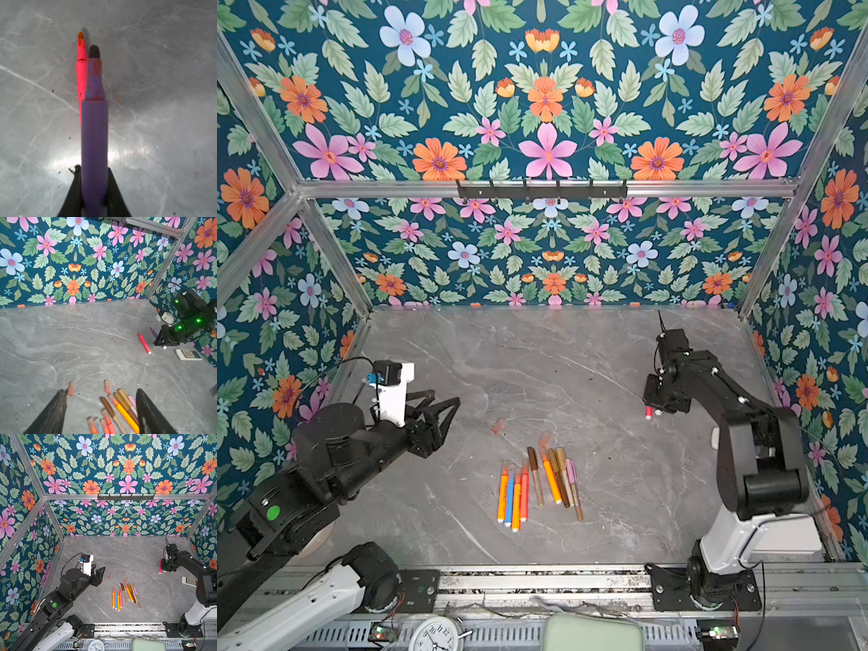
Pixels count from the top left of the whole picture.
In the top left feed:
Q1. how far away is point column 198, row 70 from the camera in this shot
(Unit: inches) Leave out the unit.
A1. 5.3

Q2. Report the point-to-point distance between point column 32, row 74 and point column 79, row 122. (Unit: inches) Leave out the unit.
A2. 3.1

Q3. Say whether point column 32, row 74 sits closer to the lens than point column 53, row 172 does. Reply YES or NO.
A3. YES

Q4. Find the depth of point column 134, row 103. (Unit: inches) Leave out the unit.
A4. 5.5

